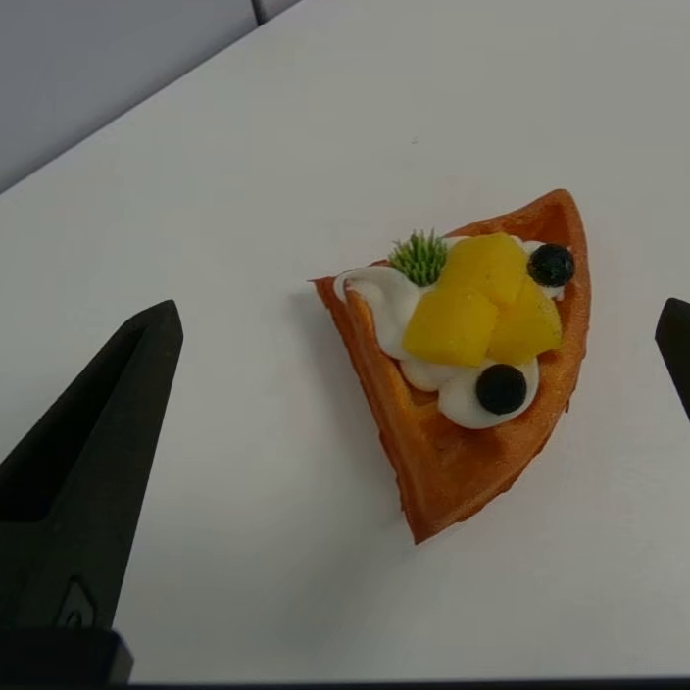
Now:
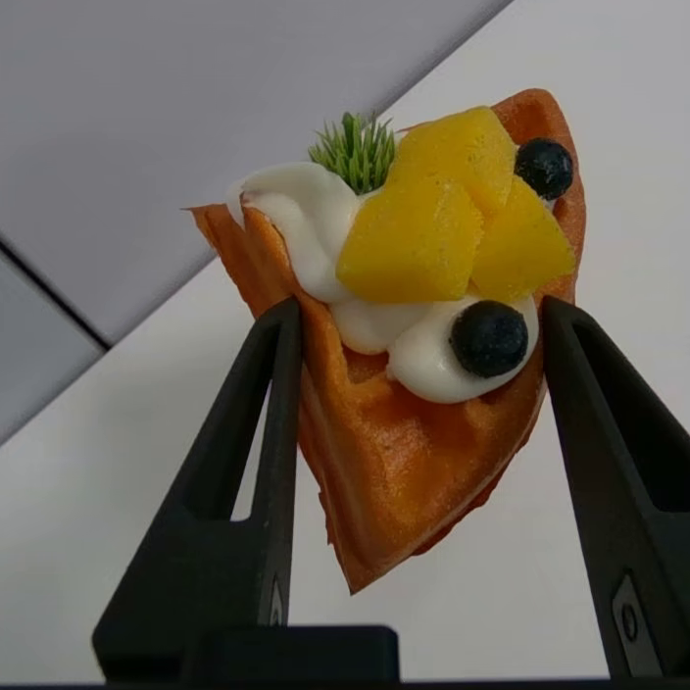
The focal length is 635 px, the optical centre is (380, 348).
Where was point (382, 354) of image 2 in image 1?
moved
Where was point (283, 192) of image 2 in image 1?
moved
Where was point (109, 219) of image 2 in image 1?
out of view
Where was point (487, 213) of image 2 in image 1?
moved
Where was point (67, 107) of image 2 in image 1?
out of view
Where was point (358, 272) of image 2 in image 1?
moved
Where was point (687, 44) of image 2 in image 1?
out of view
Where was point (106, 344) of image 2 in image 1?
[263, 24]
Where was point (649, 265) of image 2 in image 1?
out of view
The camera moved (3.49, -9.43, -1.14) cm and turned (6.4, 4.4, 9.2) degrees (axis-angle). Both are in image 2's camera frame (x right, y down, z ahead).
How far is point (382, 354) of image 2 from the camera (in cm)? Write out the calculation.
Same point in image 1: it moved, so can't triangulate
Estimated depth ≈ 12.9 cm
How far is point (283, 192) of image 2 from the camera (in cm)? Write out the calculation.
Same point in image 1: it moved, so can't triangulate
Estimated depth ≈ 13.3 cm
